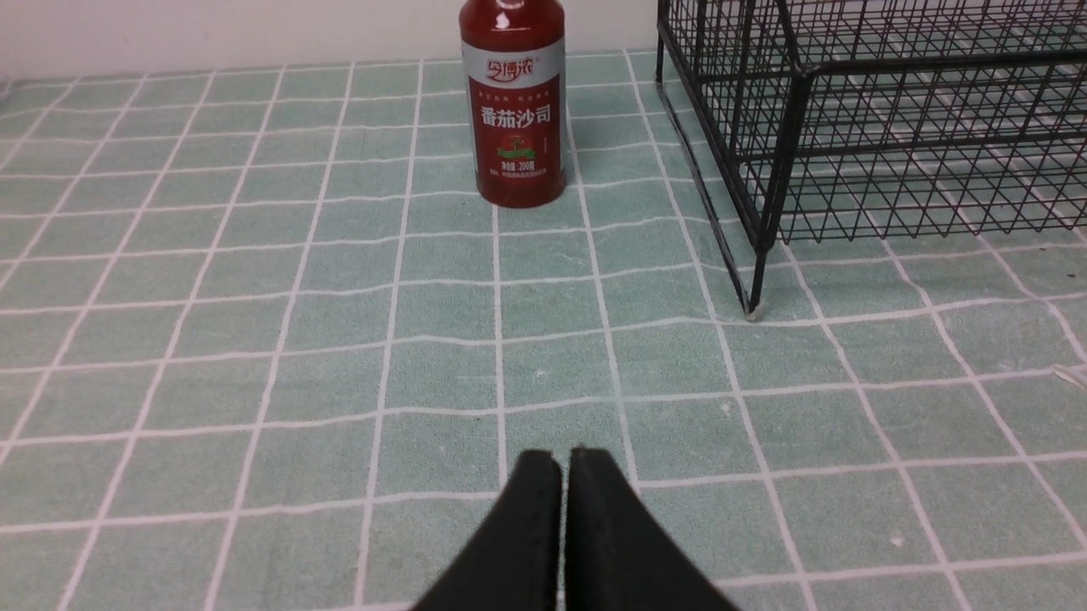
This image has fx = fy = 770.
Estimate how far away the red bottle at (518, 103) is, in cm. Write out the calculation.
Actual size ≈ 4.8 cm
Endpoints: (470, 104), (566, 103)
Size in the image = √((566 - 470)² + (104 - 103)²) = 96 px
Depth = focal length × actual size / size in the image = 770 × 4.8 / 96 = 38.5 cm
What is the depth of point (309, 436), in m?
0.296
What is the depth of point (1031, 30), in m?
0.551
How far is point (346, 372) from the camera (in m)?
0.322
